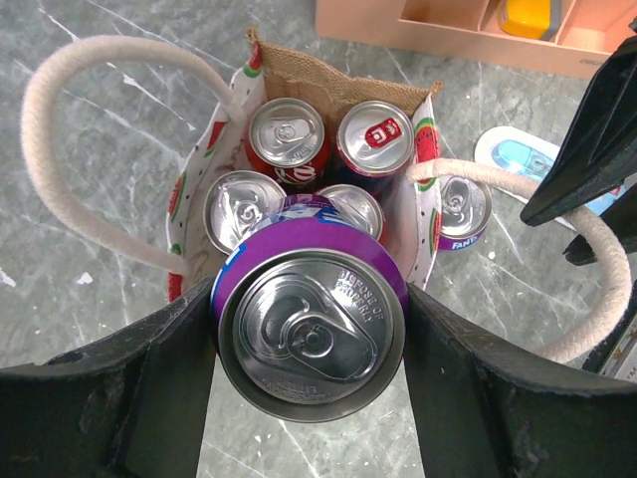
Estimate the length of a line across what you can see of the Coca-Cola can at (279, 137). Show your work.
True size ≈ 6.3 cm
Edge pixels: (251, 121), (326, 163)
Size in the image = sqrt((326 - 251)^2 + (163 - 121)^2) = 86 px
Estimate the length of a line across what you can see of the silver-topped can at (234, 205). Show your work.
True size ≈ 5.0 cm
Edge pixels: (206, 231), (267, 176)
Size in the image = sqrt((267 - 206)^2 + (231 - 176)^2) = 82 px
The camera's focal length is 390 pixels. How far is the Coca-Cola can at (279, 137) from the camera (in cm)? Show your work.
Depth = focal length * true size / size in the image = 390 * 6.3 / 86 = 28.6 cm
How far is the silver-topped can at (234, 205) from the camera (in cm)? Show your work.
Depth = focal length * true size / size in the image = 390 * 5.0 / 82 = 23.8 cm
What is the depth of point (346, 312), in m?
0.111
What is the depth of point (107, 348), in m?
0.080
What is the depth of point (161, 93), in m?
0.402
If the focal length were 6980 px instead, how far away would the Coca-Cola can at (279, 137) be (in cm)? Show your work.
Depth = focal length * true size / size in the image = 6980 * 6.3 / 86 = 511.3 cm
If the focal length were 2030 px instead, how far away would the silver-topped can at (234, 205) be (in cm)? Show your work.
Depth = focal length * true size / size in the image = 2030 * 5.0 / 82 = 123.8 cm
